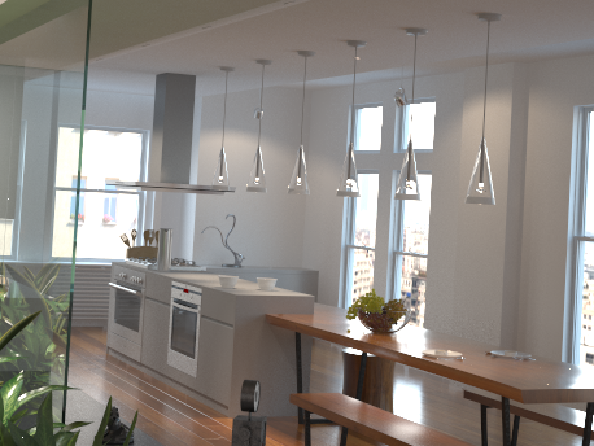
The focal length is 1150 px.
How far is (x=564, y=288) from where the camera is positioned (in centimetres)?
880

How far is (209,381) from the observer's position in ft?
26.9

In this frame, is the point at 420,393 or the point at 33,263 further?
the point at 420,393

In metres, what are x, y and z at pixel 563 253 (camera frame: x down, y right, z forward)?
(0.23, 2.03, 8.83)

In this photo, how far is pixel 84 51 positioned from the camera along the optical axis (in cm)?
413

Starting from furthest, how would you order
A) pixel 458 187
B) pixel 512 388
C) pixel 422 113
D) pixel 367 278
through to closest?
pixel 367 278, pixel 422 113, pixel 458 187, pixel 512 388

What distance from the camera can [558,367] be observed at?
20.1ft

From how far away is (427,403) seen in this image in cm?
889

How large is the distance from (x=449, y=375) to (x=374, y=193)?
5902 millimetres

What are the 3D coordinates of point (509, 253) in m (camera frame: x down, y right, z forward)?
(0.24, 1.70, 9.31)

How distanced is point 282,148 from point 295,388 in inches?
198

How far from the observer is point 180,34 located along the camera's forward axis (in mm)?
6208

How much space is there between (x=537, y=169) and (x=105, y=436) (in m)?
5.06

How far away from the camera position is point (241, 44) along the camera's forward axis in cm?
773

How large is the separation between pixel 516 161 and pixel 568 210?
724 millimetres

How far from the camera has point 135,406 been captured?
8.07 meters

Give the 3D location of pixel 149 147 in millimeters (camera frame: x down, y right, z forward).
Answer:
(-837, -1619, 12603)

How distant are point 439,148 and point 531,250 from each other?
1646 millimetres

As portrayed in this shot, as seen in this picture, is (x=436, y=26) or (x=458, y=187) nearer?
(x=436, y=26)

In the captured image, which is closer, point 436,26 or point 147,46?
point 436,26

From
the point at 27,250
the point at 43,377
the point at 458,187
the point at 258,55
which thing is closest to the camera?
the point at 43,377

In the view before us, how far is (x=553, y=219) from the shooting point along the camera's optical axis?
895 cm

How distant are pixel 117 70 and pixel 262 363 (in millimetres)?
3317
